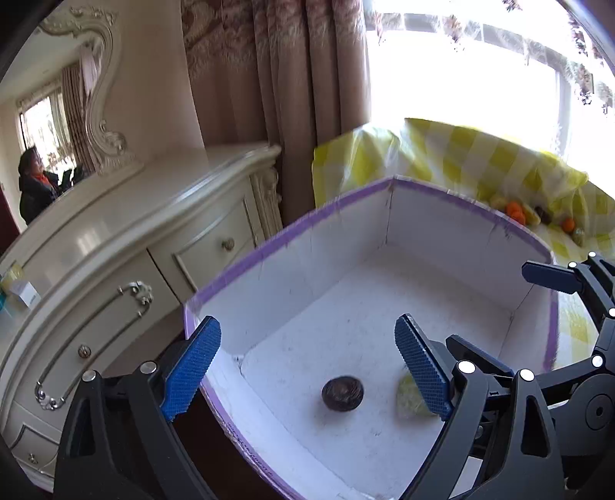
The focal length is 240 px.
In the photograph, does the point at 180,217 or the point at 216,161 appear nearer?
the point at 180,217

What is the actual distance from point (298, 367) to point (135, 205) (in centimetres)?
39.9

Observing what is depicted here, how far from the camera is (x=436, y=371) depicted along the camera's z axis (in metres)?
0.07

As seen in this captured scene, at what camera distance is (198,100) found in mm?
640

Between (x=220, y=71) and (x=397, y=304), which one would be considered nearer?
(x=397, y=304)

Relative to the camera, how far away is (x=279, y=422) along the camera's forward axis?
0.20 m

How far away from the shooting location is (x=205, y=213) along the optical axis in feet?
1.35

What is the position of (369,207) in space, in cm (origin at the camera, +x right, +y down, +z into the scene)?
(8.0, -6.3, 30.4)

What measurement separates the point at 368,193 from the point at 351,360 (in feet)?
0.67

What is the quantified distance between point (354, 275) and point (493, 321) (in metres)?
0.22

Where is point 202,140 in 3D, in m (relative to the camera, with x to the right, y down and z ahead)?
(-0.406, -0.439, 0.767)

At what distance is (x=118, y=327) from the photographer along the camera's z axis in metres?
0.32

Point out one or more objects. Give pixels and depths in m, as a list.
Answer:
- cream dresser (115, 250): 0.267 m
- curtain (277, 77): 0.423 m
- dark round fruit (342, 393): 0.185 m

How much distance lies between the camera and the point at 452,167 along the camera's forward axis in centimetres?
47.8

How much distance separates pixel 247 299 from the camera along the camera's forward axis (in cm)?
23.7

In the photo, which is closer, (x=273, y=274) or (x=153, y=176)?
(x=273, y=274)

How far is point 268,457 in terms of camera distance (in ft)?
0.35

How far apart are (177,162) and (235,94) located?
0.846ft
